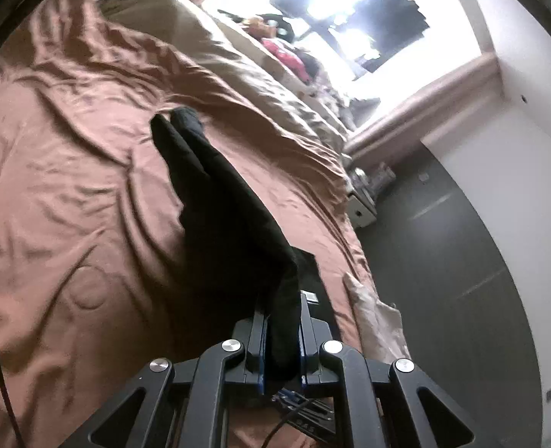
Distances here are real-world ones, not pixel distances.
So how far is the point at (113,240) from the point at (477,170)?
about 212.5 cm

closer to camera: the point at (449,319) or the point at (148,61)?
the point at (148,61)

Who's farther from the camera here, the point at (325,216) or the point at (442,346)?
the point at (442,346)

